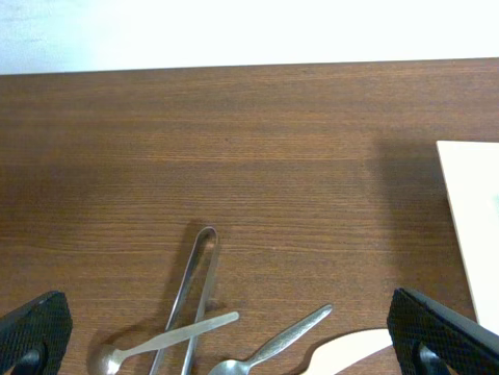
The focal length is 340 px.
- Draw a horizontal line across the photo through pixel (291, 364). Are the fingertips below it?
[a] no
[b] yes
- [a]
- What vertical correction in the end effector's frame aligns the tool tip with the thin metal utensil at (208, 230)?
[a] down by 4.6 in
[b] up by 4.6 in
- [a]
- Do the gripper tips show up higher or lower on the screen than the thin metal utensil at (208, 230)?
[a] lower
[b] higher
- [a]
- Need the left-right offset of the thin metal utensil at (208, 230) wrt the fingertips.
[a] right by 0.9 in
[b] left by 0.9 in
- [b]
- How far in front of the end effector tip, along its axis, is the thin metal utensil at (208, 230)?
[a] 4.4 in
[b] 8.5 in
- [b]
